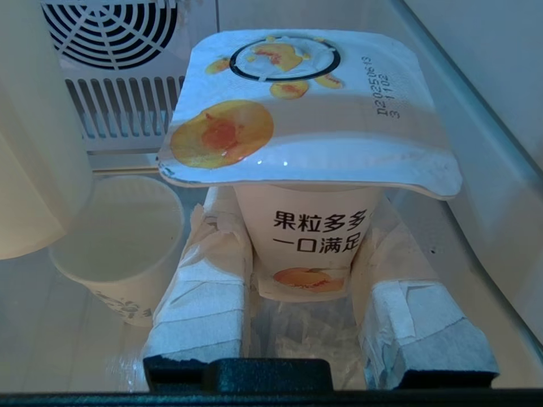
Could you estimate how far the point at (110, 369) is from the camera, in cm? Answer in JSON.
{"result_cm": 22.2}
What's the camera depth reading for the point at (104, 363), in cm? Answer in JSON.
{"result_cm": 22.4}
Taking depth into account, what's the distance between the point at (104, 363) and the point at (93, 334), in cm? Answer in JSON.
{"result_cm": 2.1}
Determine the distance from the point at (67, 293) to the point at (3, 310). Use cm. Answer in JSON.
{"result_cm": 4.0}
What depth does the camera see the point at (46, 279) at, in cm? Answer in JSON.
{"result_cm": 25.1}
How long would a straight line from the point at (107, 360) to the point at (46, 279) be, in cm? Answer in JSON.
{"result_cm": 7.6}
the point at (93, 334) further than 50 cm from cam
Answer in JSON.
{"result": false}
